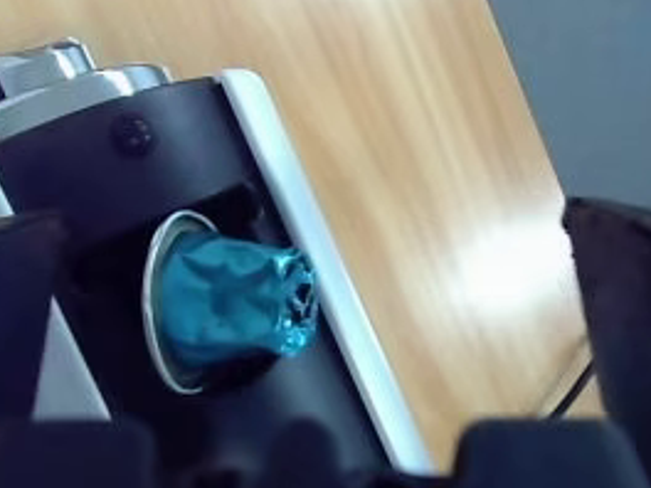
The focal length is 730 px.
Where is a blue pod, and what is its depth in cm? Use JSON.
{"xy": [228, 311], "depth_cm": 13.6}
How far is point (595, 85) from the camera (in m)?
1.773
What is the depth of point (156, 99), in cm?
14.3
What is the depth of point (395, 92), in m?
0.461
